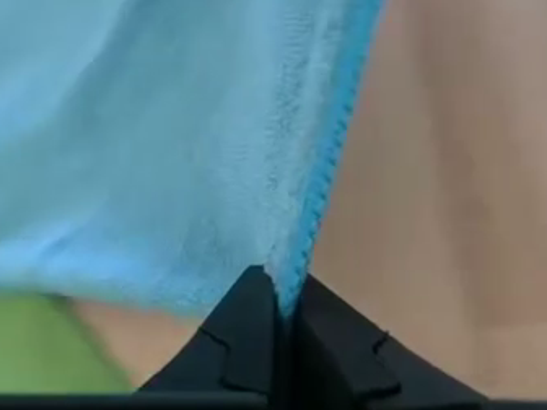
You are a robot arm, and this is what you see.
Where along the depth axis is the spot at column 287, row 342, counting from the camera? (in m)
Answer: About 0.087 metres.
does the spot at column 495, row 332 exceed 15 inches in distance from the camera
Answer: No.
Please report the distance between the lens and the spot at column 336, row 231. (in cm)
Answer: About 19.5 centimetres.
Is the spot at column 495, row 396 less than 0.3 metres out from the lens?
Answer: Yes.
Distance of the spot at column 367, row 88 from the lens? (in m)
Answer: About 0.207 metres.
